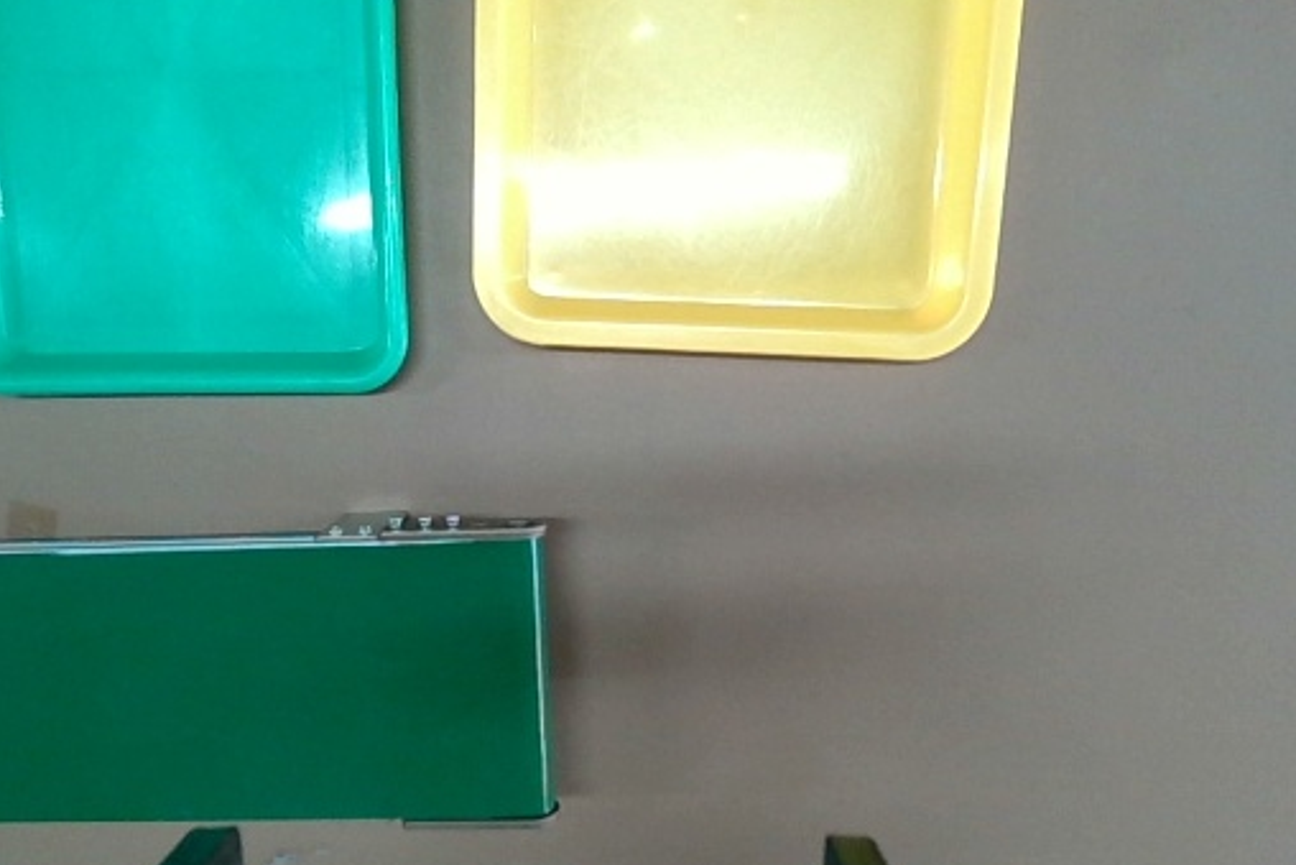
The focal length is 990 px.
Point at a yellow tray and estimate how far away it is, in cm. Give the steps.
Pixel: (756, 110)
Opposite edges: (476, 116), (1011, 123)
Apparent size = sqrt((1011 - 476)^2 + (123 - 116)^2) = 535 px
True size ≈ 26.6 cm
Distance from the camera = focal length * true size / apparent size = 990 * 26.6 / 535 = 49.2 cm
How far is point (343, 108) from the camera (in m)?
0.52
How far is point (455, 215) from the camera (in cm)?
52.8
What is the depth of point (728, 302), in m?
0.53
